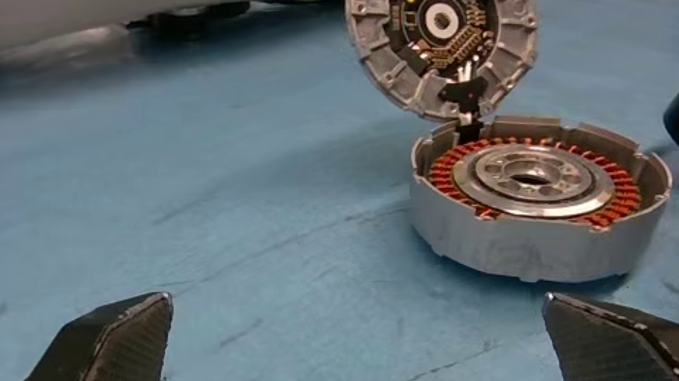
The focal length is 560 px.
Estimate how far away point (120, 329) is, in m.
0.083
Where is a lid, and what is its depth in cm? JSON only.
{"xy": [441, 13], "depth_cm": 24.0}
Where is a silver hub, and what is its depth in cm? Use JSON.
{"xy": [525, 179], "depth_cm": 21.9}
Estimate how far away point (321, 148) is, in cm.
29.9
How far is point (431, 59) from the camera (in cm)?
24.2
